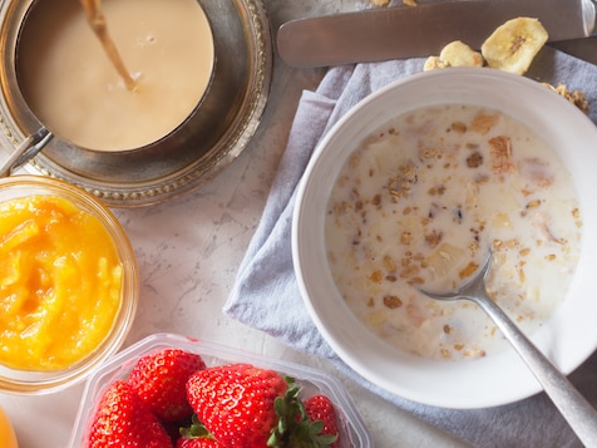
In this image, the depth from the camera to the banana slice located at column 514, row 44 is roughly 0.593 meters.
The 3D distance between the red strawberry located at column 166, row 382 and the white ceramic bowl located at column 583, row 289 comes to 0.188 meters.
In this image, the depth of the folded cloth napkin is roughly 0.594 meters.
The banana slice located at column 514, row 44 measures 0.023 meters across.
